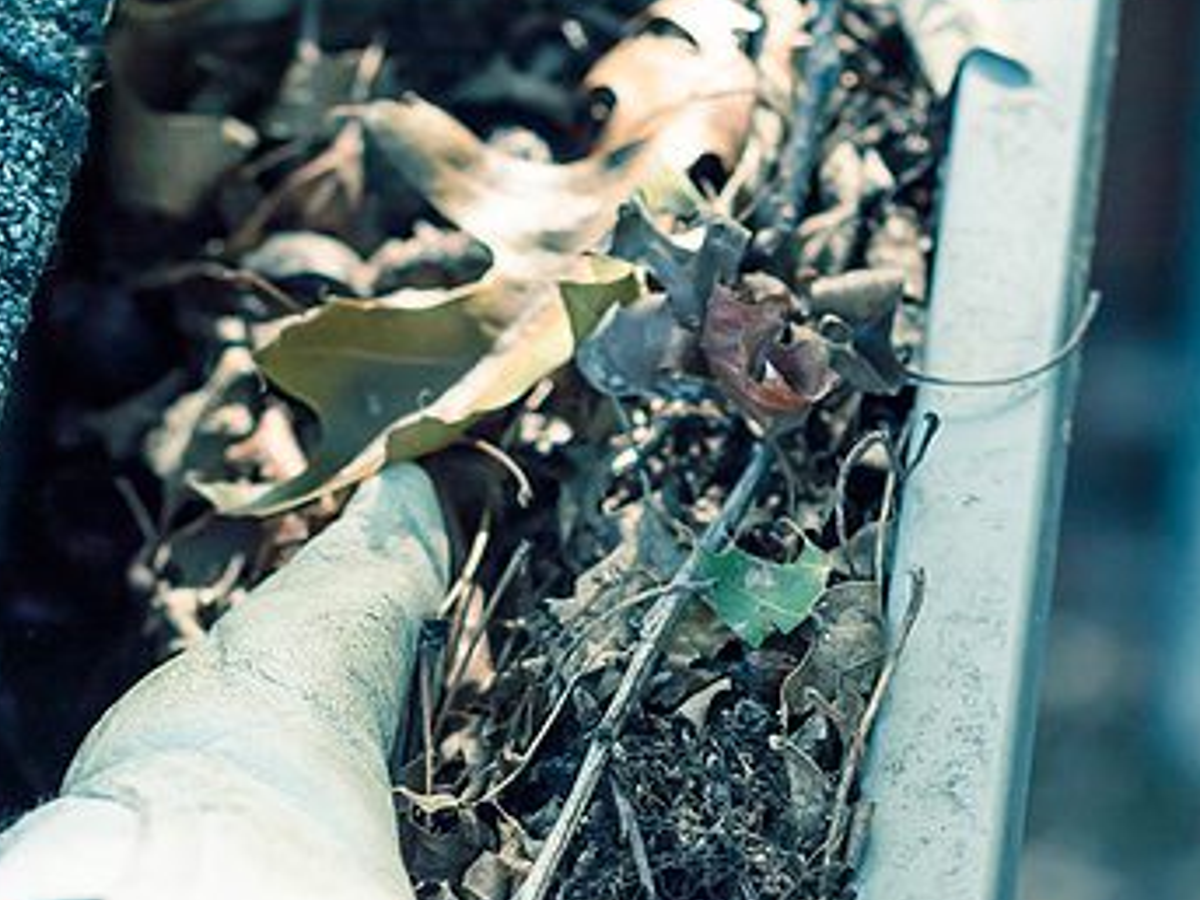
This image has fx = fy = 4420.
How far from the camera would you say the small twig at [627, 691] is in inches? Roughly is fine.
26 inches.
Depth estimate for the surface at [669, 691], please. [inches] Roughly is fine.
27 inches.
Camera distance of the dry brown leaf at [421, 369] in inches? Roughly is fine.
28 inches.
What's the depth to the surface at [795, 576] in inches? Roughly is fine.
27 inches.
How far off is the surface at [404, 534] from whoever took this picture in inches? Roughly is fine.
27 inches.
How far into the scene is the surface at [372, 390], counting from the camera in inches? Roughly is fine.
28 inches.
